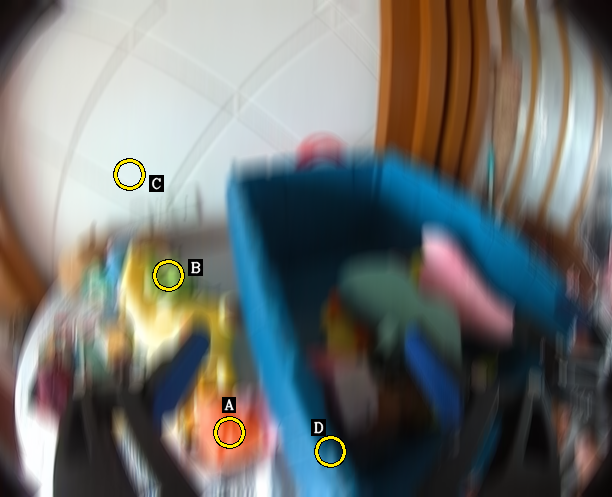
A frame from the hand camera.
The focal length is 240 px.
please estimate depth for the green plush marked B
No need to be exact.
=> 459 millimeters
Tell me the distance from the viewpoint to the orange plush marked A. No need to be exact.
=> 269 millimeters
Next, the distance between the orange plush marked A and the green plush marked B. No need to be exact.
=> 350 millimeters
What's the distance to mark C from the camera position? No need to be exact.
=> 544 millimeters
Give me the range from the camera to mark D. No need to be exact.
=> 101 millimeters
